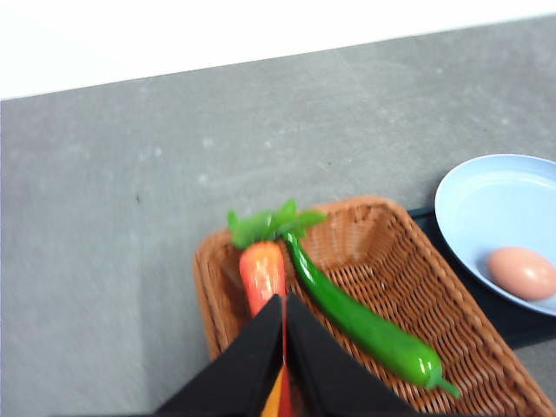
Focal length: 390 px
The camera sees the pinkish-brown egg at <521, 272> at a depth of 14 in.
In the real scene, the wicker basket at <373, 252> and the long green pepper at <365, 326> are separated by 4 in, point to point.
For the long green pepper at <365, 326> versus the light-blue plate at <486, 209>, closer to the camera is the long green pepper.
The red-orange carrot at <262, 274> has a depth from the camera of 12 in.
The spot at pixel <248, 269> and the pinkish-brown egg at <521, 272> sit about 9 in from each other.
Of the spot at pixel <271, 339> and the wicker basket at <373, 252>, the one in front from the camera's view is the spot at pixel <271, 339>.
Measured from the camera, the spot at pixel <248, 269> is 13 in away.
